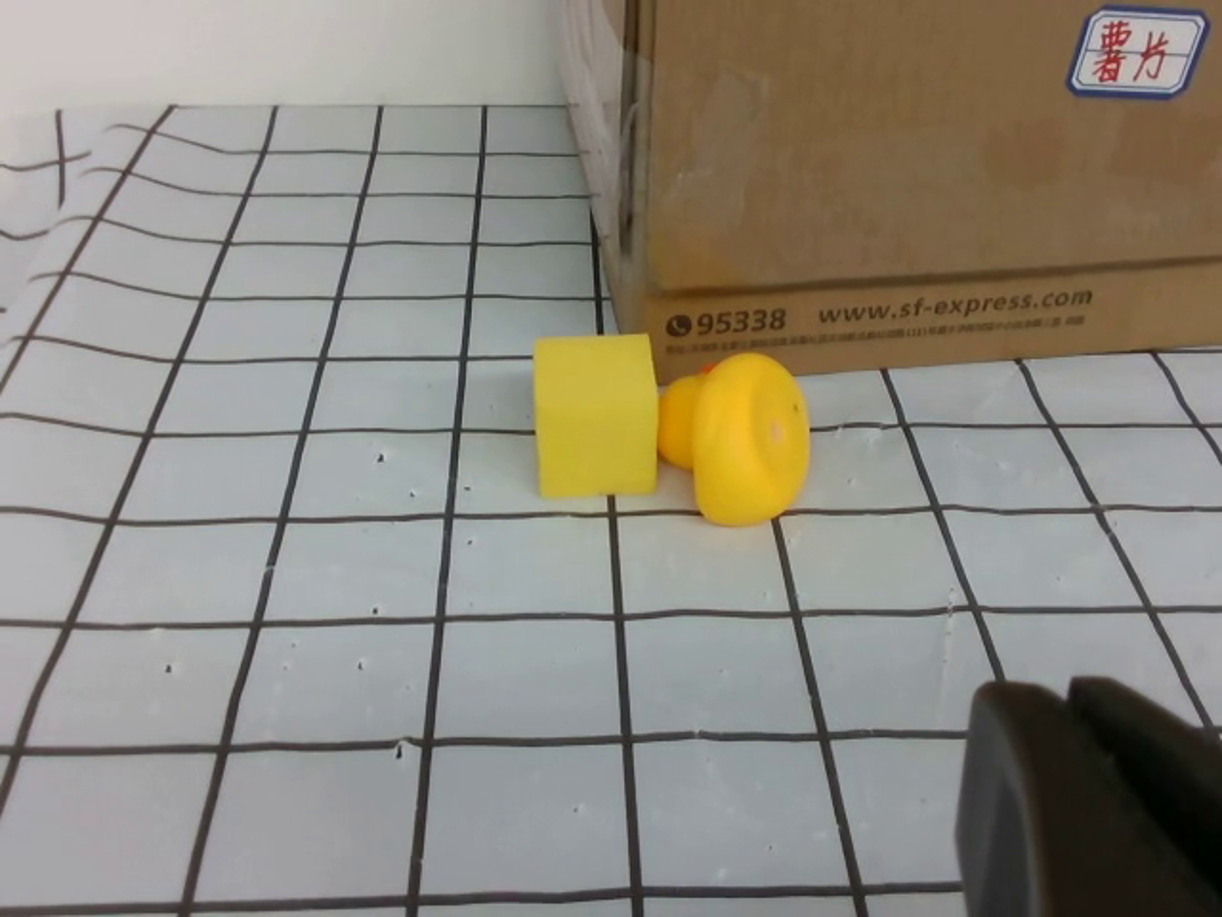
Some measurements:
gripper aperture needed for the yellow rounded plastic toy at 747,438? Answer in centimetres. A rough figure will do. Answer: 4
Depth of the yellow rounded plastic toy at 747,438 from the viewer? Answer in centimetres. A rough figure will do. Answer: 32
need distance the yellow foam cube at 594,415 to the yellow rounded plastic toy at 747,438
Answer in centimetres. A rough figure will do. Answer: 4
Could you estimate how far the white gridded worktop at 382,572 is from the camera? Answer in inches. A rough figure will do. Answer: 13
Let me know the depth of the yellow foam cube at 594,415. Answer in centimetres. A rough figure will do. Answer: 33
